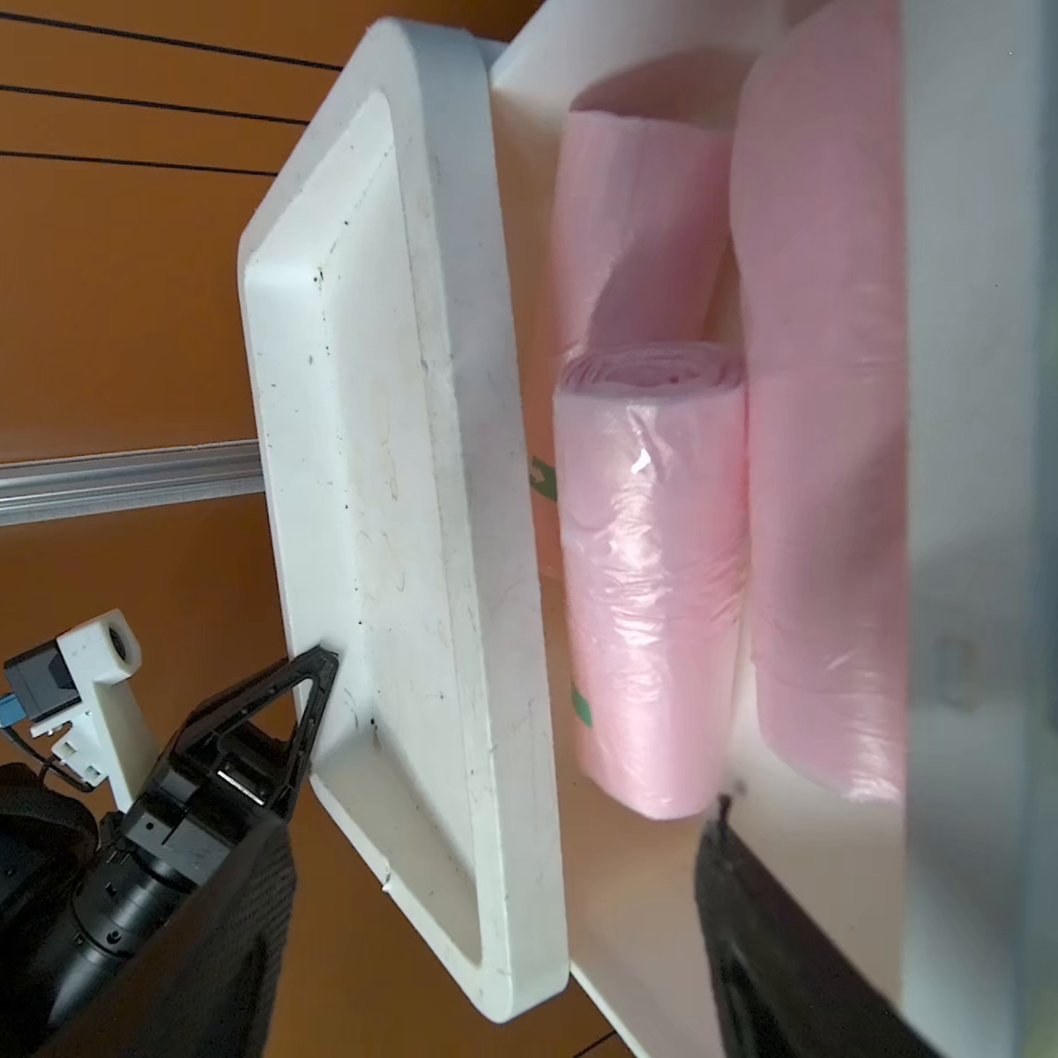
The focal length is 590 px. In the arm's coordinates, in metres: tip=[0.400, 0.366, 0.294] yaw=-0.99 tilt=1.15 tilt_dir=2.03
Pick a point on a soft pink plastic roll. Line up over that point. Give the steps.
Soft pink plastic roll: at (649, 406)
Going straight down, the gripper lands at: (816, 726)
Gap right in the image ≈ -0.040 m
Gap up in the image ≈ 0.057 m
Image right, in the arm's axes = (cos(yaw), sin(yaw)) = (cos(-0.99), sin(-0.99)) = (0.549, -0.836)
Image up, in the arm's axes = (-sin(yaw), cos(yaw)) = (0.836, 0.549)
Move = gap right · image right + gap up · image up = -0.040 · (0.549, -0.836) + 0.057 · (0.836, 0.549) = (0.026, 0.065) m
Target = tip + move = (0.400, 0.366) + (0.026, 0.065) = (0.426, 0.431) m
Distance to move = √(0.026² + 0.065²) = 0.070 m
Already lined up (within 0.02 m)? 0.070 ≥ 0.02, so no
